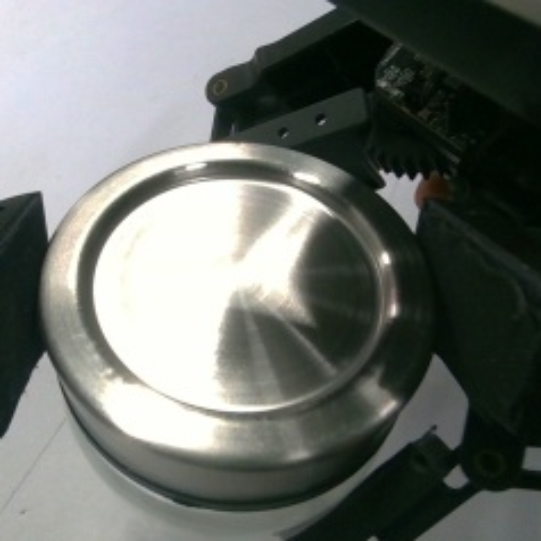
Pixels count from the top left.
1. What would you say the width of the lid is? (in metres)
0.067
